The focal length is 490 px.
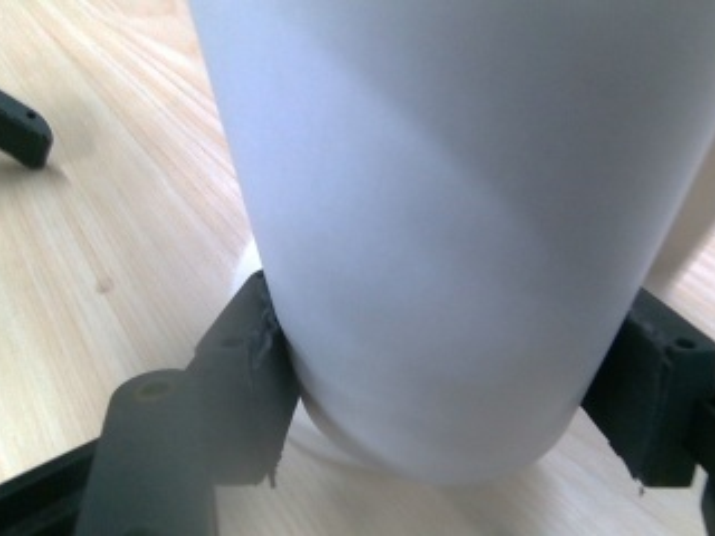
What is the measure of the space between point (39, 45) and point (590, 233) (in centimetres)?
32.8

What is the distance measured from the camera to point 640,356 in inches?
2.87

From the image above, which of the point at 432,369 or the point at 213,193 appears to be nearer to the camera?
the point at 432,369

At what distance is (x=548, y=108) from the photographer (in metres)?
0.038

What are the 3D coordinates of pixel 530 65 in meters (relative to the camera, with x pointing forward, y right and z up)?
(0.036, 0.013, 0.015)

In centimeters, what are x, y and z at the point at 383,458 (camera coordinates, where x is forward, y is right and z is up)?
(8.3, 0.5, -3.3)

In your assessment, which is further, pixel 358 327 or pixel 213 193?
pixel 213 193

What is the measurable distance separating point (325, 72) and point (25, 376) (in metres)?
0.159

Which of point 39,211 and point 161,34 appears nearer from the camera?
point 39,211

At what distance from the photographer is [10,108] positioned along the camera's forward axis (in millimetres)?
195

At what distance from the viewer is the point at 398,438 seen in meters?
0.077

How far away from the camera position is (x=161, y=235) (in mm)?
186

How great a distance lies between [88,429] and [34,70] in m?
0.213

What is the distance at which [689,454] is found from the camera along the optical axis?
0.070m

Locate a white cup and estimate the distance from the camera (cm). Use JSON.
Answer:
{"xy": [465, 224], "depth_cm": 4.7}

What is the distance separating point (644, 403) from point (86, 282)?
0.174 metres

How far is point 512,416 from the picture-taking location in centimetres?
7.2

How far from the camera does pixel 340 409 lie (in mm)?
79
